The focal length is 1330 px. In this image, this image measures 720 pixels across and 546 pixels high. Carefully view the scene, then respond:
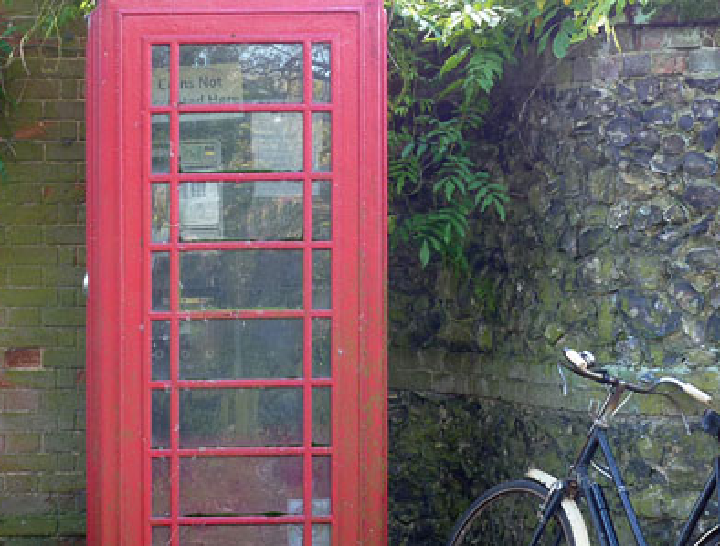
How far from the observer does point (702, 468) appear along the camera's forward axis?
485 cm

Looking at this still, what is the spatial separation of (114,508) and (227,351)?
2.34ft

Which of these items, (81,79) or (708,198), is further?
(81,79)

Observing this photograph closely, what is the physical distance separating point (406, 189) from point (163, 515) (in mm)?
1922

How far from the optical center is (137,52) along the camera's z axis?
4.79 meters

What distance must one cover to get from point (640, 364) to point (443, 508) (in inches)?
59.7

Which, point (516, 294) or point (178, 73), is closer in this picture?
point (178, 73)

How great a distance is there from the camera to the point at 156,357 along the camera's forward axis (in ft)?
15.8

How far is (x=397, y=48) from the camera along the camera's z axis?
5.86m

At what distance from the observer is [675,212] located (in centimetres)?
492

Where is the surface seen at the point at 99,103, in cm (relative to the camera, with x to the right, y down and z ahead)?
(-94, -62, 479)

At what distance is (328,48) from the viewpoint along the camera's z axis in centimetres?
485

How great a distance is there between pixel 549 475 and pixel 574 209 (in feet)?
3.41

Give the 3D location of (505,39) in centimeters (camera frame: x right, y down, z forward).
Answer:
(59, -95, 552)

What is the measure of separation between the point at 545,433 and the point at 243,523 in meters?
1.32

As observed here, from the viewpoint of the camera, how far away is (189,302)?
483 cm

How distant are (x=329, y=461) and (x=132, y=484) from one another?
734 millimetres

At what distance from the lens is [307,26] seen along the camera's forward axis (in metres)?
4.83

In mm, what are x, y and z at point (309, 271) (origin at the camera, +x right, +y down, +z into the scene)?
(-183, -6, 4838)

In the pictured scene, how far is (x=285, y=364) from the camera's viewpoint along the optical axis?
16.0 ft
